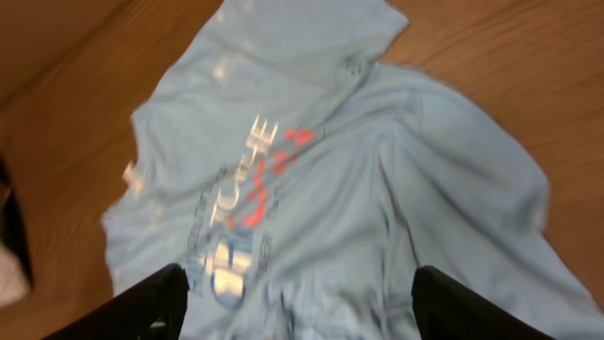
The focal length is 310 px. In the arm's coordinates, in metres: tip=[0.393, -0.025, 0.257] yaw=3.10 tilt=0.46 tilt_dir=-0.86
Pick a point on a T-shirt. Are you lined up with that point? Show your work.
T-shirt: pixel (330, 176)
Going straight down, the gripper lands at: (375, 179)
Gap right in the picture ≈ -0.050 m
Gap up in the picture ≈ 0.001 m
Picture right, in the arm's axes = (cos(yaw), sin(yaw)) = (cos(3.10), sin(3.10)) = (-0.999, 0.042)
Picture up, in the arm's axes = (-sin(yaw), cos(yaw)) = (-0.042, -0.999)
Move = gap right × picture right + gap up × picture up = -0.050 × (-0.999, 0.042) + 0.001 × (-0.042, -0.999) = (0.050, -0.003) m
New position = tip + move = (0.393, -0.025) + (0.050, -0.003) = (0.443, -0.028) m
Length of the move = √(0.050² + (-0.003)²) = 0.050 m
Lined up (within 0.02 m)? 0.050 ≥ 0.02, so no
